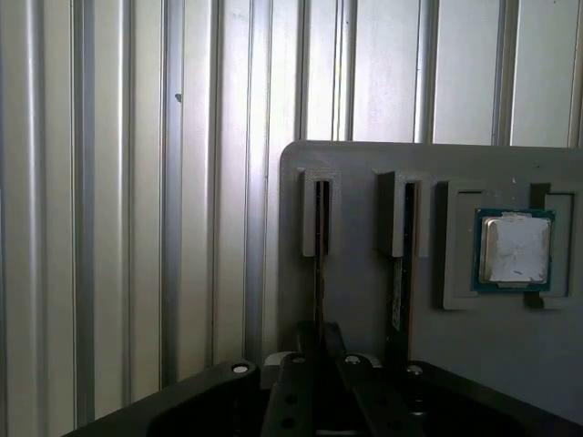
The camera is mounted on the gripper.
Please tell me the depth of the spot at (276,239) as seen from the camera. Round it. The depth is 17 centimetres.
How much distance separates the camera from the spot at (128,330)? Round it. 17 centimetres from the camera.
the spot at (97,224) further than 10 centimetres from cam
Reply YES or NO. YES.
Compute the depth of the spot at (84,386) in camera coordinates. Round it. Roughly 17 centimetres from the viewpoint.
